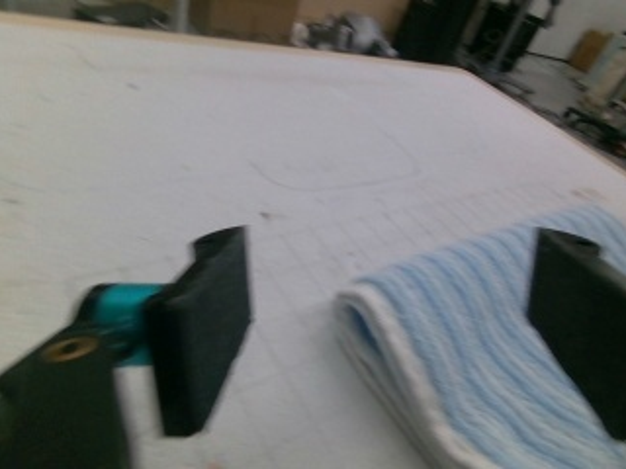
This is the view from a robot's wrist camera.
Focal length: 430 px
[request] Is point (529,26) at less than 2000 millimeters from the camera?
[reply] Nope
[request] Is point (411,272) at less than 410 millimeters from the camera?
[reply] Yep
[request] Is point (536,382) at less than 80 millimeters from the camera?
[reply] Nope
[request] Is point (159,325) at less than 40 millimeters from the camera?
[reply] Nope
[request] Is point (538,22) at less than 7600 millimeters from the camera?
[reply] Yep
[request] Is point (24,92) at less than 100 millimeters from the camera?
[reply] Nope
